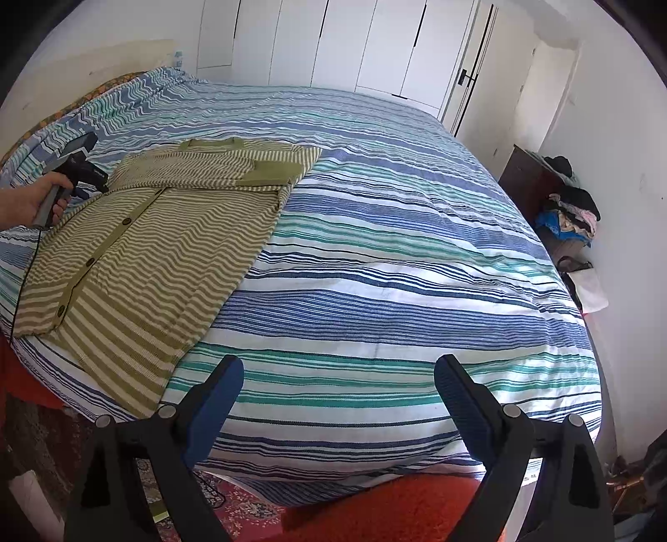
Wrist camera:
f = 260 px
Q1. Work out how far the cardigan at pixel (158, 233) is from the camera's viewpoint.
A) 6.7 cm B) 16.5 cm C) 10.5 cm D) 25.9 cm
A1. D) 25.9 cm

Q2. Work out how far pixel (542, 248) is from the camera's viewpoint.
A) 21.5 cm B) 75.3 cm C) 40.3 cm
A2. C) 40.3 cm

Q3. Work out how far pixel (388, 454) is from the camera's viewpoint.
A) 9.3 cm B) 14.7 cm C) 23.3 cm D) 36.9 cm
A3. B) 14.7 cm

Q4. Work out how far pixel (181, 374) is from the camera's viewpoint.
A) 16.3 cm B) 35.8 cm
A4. A) 16.3 cm

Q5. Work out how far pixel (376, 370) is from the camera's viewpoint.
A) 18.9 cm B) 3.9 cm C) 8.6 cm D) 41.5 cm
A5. A) 18.9 cm

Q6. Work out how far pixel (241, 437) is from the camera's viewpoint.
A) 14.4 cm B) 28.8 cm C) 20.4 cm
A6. A) 14.4 cm

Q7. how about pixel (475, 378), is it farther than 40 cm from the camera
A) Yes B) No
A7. B) No

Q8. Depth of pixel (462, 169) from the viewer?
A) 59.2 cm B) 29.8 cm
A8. A) 59.2 cm

